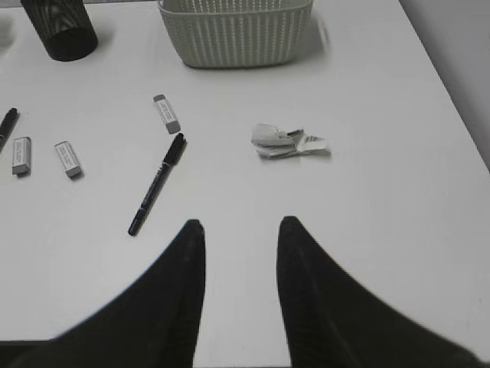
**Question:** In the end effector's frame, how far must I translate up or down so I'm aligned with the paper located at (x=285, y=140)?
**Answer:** down by 6.7 centimetres

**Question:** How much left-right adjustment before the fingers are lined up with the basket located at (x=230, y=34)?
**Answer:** left by 0.8 centimetres

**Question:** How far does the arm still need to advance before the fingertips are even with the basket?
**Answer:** 39.5 centimetres

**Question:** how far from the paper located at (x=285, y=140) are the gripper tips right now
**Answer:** 29.5 centimetres

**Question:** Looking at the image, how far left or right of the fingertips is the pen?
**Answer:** left by 8.8 centimetres

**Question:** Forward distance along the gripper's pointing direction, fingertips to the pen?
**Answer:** 25.8 centimetres

